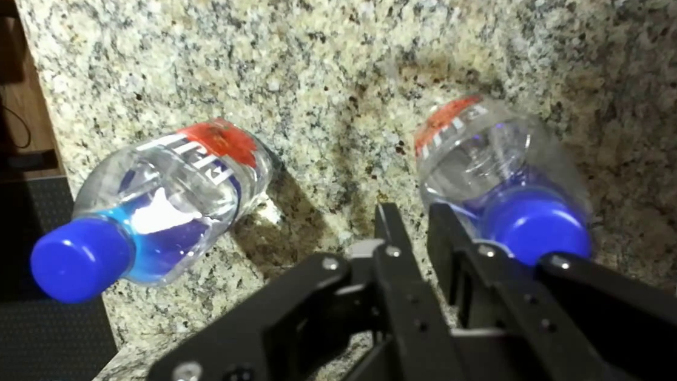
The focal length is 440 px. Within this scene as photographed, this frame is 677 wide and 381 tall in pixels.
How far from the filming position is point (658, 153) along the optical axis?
299mm

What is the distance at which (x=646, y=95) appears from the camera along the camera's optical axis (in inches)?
11.39

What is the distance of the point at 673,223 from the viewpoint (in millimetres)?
310

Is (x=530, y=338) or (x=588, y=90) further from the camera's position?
(x=588, y=90)

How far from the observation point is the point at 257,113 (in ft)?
1.065

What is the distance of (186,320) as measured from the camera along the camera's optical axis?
38.4cm

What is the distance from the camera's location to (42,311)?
1456 mm

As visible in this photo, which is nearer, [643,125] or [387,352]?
[387,352]

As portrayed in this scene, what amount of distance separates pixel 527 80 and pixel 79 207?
273 millimetres

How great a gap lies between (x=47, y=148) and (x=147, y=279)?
1.342m

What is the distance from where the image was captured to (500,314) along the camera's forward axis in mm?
104

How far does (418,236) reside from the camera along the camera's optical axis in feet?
1.102

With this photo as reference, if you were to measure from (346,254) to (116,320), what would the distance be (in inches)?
8.57

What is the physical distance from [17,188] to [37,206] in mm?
76

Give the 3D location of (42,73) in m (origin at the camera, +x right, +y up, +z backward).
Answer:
(-0.225, 0.089, -0.338)

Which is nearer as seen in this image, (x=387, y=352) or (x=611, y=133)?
(x=387, y=352)

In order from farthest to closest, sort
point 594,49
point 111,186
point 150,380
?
point 594,49, point 111,186, point 150,380

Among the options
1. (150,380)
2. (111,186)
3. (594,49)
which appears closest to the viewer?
(150,380)

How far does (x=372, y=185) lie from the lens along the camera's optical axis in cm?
32.9

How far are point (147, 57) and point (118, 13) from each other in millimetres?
35

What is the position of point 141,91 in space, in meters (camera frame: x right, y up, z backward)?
(-0.147, 0.074, -0.331)

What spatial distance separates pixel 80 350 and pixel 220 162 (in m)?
1.561

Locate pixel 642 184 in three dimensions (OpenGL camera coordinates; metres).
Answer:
(0.208, 0.004, -0.305)
